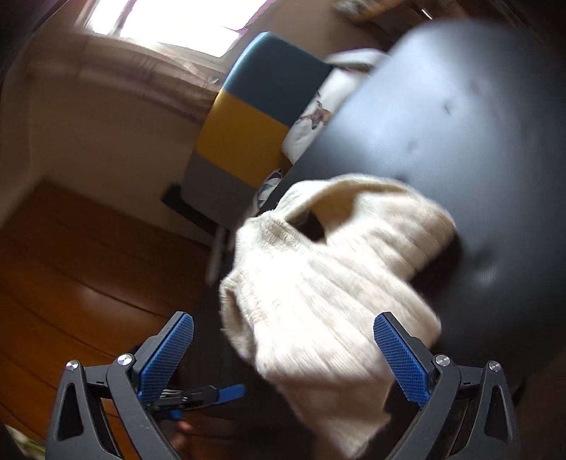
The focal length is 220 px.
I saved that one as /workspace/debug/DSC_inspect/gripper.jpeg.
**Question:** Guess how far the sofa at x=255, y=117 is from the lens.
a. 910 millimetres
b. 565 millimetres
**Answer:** a

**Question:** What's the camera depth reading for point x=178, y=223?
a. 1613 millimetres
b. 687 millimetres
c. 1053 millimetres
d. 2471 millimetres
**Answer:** a

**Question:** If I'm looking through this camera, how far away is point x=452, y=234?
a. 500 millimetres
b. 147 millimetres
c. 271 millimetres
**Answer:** b

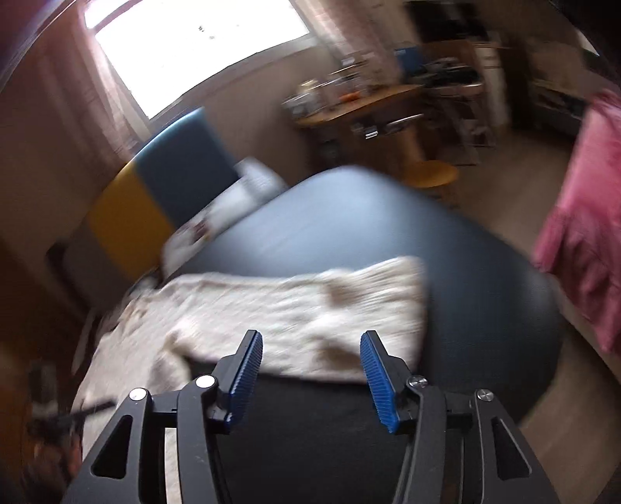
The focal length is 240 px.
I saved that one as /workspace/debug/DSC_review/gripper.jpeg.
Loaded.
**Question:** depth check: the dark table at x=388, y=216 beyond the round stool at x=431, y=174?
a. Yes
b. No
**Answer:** b

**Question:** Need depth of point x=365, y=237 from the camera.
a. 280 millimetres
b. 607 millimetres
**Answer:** a

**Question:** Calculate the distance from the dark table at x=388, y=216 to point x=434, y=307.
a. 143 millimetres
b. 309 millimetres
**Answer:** a

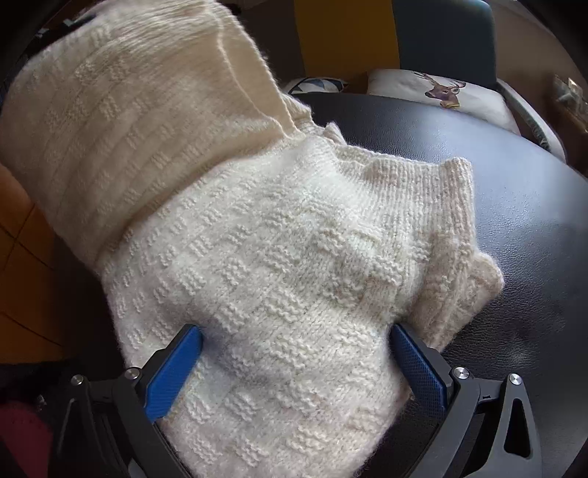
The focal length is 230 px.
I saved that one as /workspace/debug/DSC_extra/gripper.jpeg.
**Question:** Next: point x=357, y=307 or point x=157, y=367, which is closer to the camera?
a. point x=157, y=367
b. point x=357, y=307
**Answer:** a

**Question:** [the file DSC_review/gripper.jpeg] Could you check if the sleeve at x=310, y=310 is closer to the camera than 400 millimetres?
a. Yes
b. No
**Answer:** a

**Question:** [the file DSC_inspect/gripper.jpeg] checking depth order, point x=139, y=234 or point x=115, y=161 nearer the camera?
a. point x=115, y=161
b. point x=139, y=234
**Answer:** a

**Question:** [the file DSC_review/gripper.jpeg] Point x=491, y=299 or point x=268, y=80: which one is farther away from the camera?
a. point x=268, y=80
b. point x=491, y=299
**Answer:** a

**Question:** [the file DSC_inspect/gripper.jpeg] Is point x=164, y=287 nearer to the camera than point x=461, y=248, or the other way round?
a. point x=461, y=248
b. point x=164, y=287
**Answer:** a

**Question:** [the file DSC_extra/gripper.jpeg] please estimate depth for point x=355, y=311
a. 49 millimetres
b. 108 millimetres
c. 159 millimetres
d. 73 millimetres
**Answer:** b

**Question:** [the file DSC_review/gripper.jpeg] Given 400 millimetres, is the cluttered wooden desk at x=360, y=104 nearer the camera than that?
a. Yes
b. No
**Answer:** b

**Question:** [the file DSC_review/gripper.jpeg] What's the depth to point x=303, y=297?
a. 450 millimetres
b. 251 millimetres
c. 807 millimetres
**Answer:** b

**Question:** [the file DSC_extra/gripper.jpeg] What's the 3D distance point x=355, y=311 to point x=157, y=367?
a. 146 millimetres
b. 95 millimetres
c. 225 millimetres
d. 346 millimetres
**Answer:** b

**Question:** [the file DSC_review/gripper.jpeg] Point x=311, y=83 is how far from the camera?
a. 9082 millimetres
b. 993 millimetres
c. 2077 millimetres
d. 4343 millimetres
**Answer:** b

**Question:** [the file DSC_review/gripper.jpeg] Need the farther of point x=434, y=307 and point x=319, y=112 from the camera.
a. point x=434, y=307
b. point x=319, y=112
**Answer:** b

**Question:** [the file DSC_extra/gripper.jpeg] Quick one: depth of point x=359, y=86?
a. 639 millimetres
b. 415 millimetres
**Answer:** a

